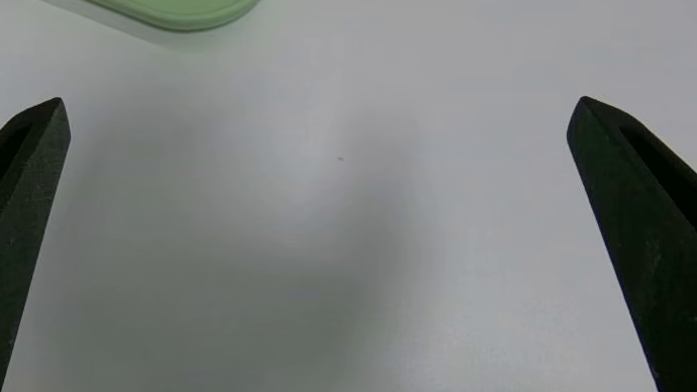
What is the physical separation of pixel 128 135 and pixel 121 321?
6.3 centimetres

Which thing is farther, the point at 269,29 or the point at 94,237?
the point at 269,29

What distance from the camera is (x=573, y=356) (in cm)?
22.6

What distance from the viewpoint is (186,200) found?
0.22m

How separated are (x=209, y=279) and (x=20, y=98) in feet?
0.31

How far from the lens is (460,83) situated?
0.25 m

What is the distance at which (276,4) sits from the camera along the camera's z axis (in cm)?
24.5

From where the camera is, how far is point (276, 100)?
0.23 meters

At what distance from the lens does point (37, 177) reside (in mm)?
102

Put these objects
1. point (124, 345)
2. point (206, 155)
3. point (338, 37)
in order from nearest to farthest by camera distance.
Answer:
point (124, 345), point (206, 155), point (338, 37)

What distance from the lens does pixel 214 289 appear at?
8.31 inches

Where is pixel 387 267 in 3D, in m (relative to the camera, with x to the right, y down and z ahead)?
(0.012, 0.023, 0.223)

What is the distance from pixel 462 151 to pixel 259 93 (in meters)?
0.07

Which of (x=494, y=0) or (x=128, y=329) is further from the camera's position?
(x=494, y=0)

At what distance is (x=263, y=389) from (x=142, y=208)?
70 mm

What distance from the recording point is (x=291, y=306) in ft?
0.70

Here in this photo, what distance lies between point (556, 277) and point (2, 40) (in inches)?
8.33

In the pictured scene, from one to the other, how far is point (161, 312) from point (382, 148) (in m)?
0.09

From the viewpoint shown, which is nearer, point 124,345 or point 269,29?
point 124,345

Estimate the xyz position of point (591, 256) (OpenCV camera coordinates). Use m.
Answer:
(0.081, 0.020, 0.237)

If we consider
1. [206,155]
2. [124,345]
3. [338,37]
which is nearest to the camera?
[124,345]

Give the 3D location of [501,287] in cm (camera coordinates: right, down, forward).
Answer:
(4.9, 3.0, 22.8)

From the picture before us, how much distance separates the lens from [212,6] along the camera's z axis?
0.24 meters
